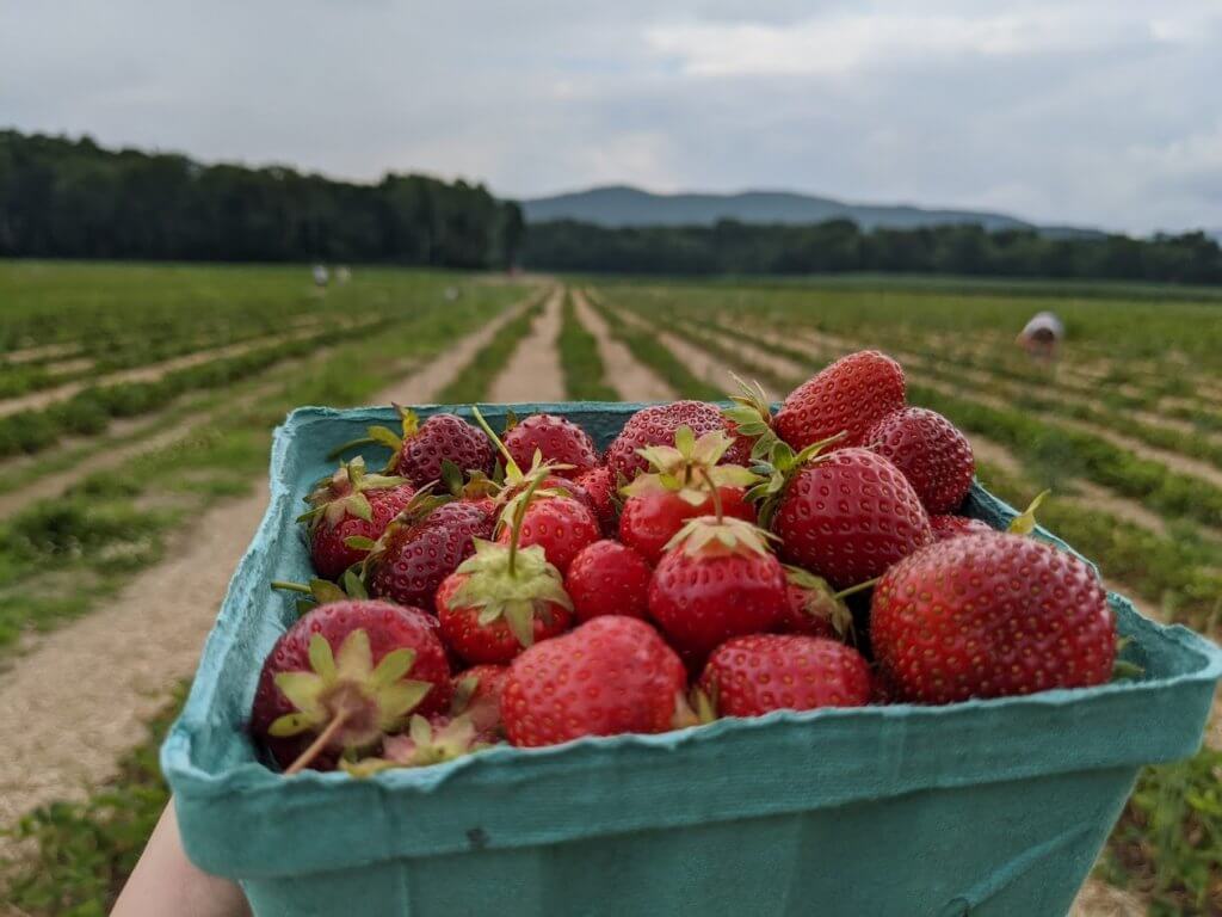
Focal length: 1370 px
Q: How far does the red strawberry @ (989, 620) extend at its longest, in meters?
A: 0.038 meters.
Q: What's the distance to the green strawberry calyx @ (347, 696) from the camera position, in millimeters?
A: 211 millimeters.
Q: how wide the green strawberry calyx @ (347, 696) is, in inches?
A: 1.0 inches.
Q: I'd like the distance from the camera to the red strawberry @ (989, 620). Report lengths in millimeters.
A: 213 millimeters.
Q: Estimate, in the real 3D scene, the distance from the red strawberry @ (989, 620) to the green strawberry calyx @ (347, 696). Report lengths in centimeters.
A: 10.0 centimeters.
